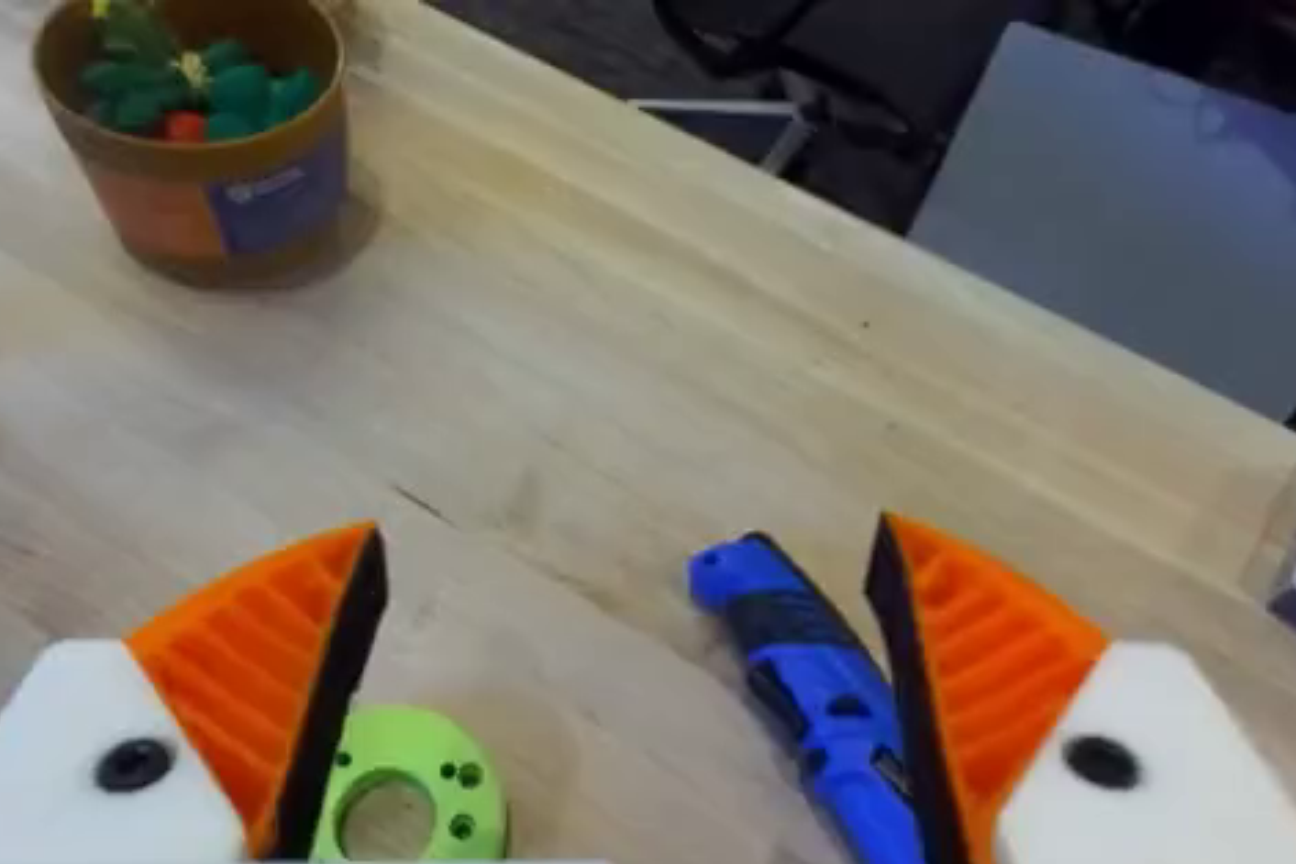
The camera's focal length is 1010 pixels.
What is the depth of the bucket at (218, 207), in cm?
44.1
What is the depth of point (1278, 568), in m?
0.514
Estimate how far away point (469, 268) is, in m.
0.552
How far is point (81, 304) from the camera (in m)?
0.505
